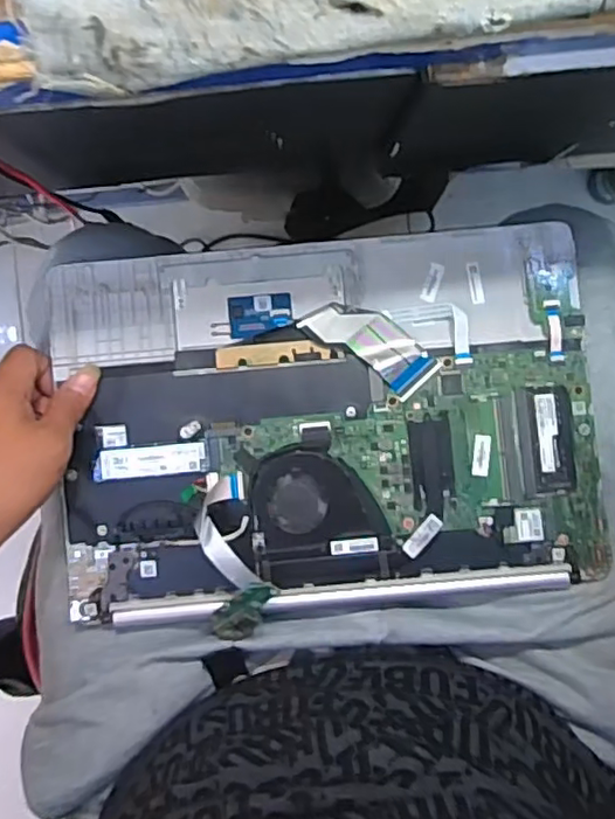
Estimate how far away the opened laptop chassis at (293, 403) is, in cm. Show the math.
Edges: (70, 463), (594, 414)
Actual size ~ 34.9 cm
Apparent size = sqrt((594 - 70)**2 + (463 - 414)**2) = 526 px
Focal length ~ 700 px
Depth = focal length * actual size / apparent size = 700 * 34.9 / 526 = 46.4 cm
